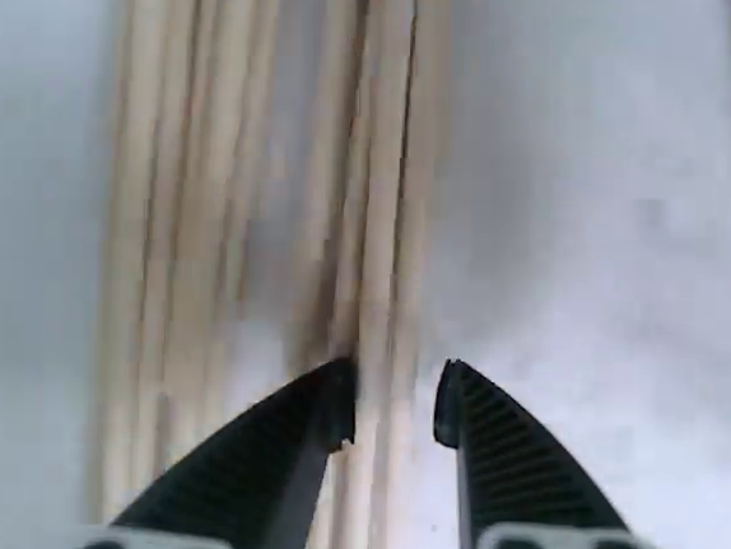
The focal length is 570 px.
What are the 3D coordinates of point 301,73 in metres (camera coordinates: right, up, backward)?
(-0.012, 0.039, -0.111)

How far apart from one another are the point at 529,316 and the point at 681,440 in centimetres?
5.2

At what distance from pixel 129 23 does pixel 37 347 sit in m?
0.071

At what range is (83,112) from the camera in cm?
11.4

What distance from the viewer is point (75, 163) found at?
0.117m

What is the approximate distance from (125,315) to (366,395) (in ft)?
0.176

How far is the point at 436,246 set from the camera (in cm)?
12.0

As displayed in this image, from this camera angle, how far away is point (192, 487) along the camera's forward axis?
0.298 ft

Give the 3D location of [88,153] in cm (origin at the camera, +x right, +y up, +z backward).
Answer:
(-5.5, 2.4, -11.6)

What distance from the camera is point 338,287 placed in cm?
12.3

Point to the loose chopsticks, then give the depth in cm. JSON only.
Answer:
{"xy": [190, 229], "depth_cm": 11.6}

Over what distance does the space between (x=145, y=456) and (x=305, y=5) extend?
0.328 feet

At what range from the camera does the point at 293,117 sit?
114 millimetres

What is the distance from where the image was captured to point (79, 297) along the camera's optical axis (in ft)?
0.410

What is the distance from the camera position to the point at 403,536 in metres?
0.138
